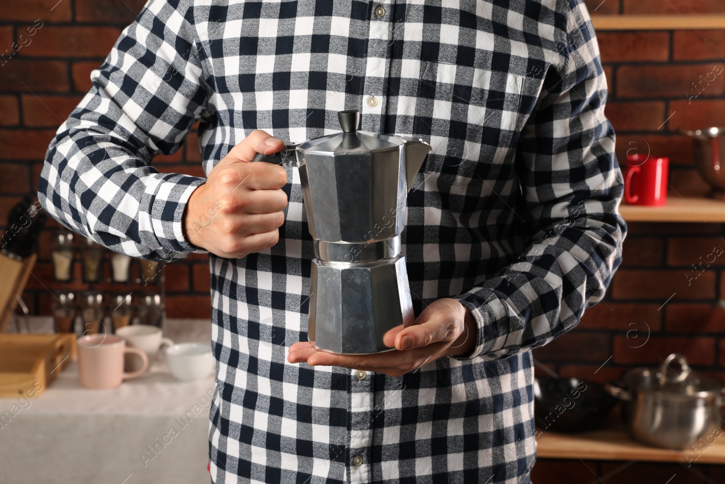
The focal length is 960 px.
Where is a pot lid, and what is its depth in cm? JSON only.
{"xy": [351, 139], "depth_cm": 100.9}
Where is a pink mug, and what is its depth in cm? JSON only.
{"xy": [105, 360], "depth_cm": 178.0}
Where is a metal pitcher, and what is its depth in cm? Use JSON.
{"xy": [357, 232], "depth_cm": 102.4}
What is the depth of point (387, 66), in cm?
113.5
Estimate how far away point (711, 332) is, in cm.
220.0
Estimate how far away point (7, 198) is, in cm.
216.6
